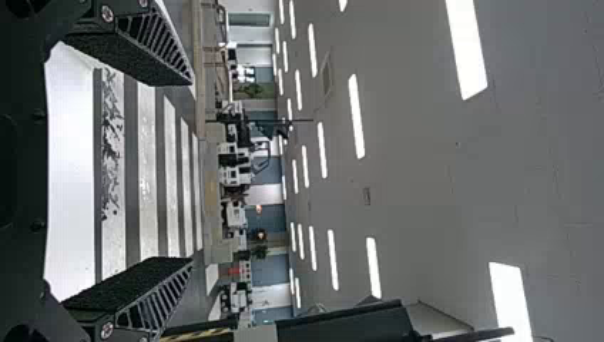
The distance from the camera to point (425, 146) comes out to two hundred ninety centimetres.
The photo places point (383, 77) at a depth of three hundred sixty-nine centimetres.
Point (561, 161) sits one hundred fifty-eight centimetres from the camera.
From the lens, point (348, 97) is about five hundred ten centimetres away.
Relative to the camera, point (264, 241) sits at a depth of one thousand one hundred seventy-eight centimetres.
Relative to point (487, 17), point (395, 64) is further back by one hundred thirty-eight centimetres.
